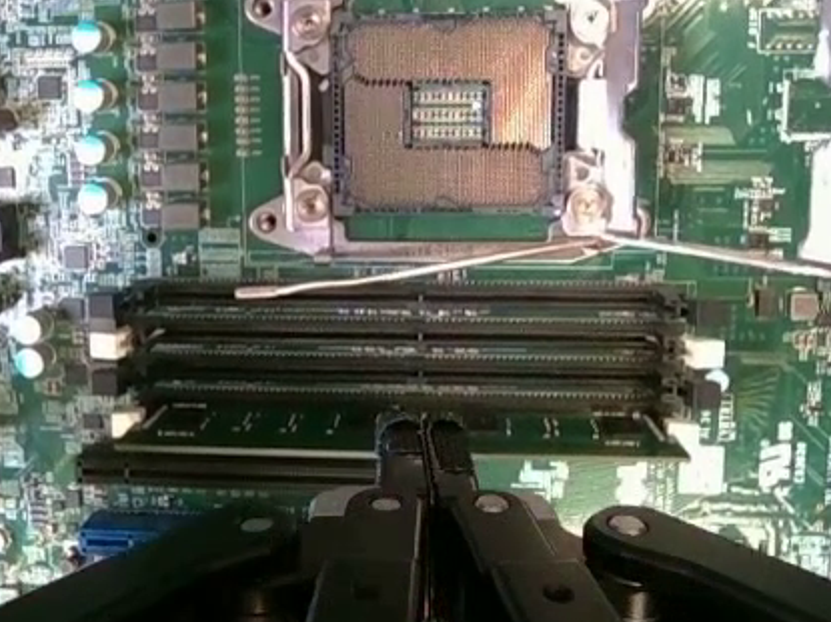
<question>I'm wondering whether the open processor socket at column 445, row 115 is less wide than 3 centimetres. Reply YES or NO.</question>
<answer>NO</answer>
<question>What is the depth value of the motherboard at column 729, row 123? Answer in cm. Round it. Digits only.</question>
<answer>20</answer>
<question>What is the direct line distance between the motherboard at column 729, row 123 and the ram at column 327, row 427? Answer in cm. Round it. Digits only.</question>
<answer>13</answer>
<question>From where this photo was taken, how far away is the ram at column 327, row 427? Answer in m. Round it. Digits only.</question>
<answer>0.20</answer>
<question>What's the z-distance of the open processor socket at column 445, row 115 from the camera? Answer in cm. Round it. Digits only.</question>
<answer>20</answer>
